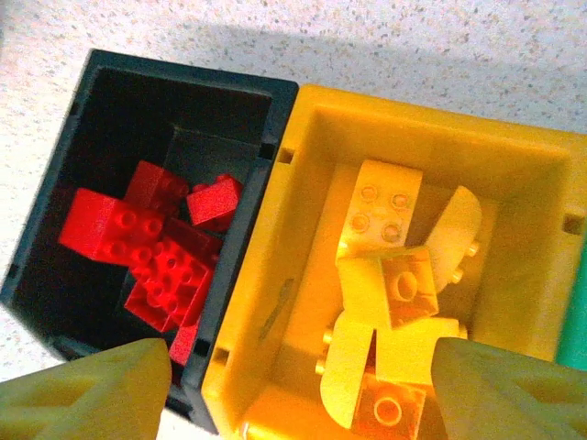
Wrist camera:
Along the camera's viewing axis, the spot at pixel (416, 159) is 18.0 cm out.
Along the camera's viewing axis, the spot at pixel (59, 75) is 29.8 cm out.
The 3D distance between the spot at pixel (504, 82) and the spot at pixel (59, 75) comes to 33.8 cm.
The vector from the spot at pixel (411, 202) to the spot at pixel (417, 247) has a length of 2.4 cm.
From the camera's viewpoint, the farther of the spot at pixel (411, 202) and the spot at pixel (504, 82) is the spot at pixel (504, 82).
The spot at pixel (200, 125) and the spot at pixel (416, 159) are 14.0 cm apart.
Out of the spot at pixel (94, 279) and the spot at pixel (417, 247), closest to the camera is the spot at pixel (417, 247).
